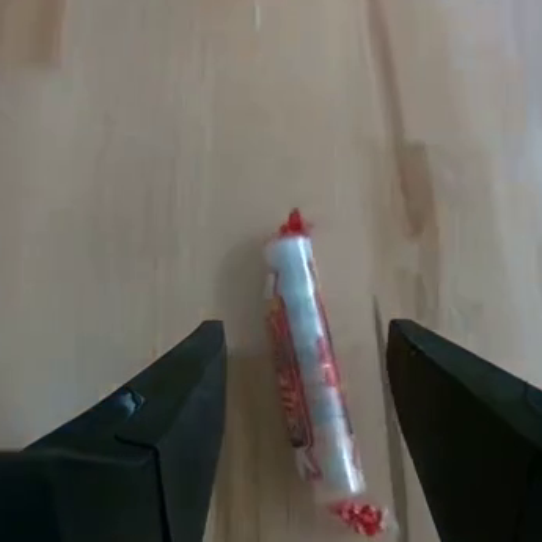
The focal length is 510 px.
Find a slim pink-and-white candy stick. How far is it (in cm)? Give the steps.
Position in the image: (318, 421)
Endpoints: (280, 387), (338, 372)
Span in pixels = sqrt((338 - 280)^2 + (387 - 372)^2) = 60 px
Physical span: about 1.4 cm
Distance = focal length * physical span / span in pixels = 510 * 1.4 / 60 = 11.9 cm
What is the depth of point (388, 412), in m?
0.13
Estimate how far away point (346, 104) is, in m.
0.16
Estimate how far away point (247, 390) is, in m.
0.12
